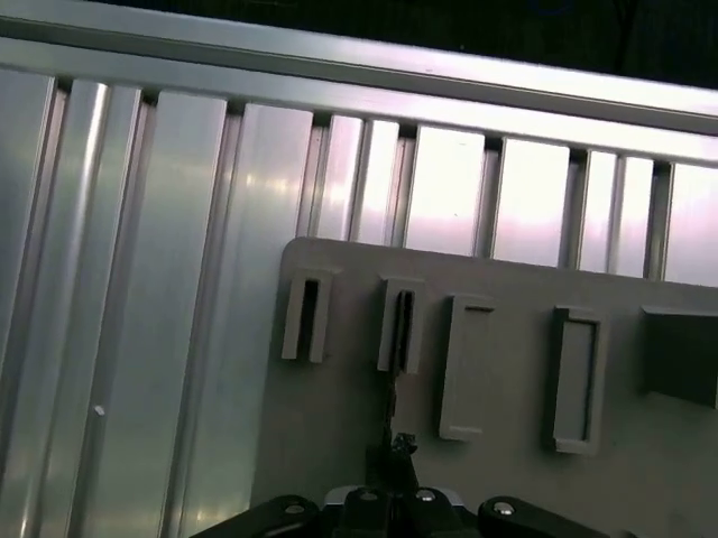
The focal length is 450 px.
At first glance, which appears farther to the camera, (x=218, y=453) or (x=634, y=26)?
(x=634, y=26)

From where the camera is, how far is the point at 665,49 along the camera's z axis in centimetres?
104.4

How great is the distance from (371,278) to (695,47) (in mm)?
1292

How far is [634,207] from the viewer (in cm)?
20.1

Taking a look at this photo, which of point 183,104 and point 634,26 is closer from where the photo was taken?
point 183,104

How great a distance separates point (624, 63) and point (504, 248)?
1107 mm

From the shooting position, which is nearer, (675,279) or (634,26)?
(675,279)

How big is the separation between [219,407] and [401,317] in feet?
0.293

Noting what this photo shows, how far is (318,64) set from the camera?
200 millimetres

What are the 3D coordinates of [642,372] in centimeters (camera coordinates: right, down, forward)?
(12.4, 4.2, 19.1)

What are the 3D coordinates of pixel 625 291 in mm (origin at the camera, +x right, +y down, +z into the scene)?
(117, 7, 193)

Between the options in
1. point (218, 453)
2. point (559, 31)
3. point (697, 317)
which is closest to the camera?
point (697, 317)

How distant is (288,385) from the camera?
0.617 feet

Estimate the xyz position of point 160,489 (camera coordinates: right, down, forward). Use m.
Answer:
(-0.085, 0.093, 0.190)

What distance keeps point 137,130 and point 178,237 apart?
53mm

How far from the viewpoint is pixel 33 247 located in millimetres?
194

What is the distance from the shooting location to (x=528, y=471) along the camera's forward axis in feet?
0.617

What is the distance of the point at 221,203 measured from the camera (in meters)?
0.196

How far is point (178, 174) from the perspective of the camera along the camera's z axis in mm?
196

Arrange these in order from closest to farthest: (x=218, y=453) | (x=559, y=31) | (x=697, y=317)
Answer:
1. (x=697, y=317)
2. (x=218, y=453)
3. (x=559, y=31)

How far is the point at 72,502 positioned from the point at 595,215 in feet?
0.862

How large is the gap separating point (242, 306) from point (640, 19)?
4.187 feet

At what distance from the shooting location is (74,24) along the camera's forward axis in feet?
0.649
